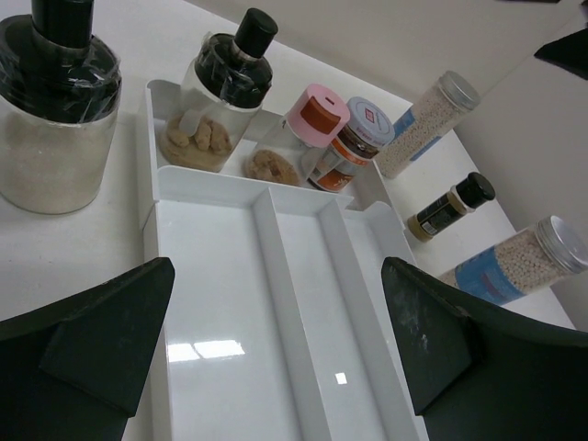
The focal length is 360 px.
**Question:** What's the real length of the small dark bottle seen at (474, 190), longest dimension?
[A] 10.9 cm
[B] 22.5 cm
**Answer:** A

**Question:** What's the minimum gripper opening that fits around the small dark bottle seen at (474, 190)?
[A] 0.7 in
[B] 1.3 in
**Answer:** B

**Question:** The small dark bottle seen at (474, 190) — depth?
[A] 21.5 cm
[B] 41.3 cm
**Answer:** B

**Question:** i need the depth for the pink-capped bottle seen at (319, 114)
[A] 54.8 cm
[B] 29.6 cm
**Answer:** B

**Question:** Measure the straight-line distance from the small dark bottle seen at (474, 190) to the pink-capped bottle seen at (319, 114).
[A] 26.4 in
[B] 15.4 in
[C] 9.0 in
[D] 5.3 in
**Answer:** C

